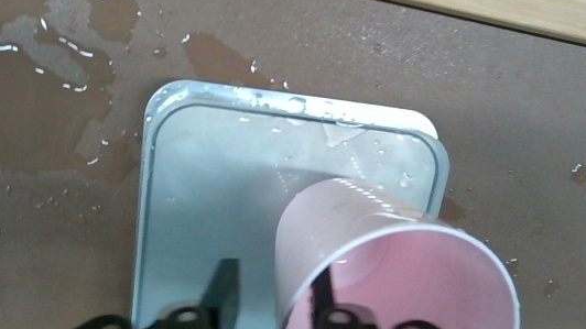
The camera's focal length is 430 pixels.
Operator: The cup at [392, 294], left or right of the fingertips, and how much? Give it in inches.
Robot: Something like 2.0 inches to the right.
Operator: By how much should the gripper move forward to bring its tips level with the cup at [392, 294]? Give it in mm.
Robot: 28 millimeters more.
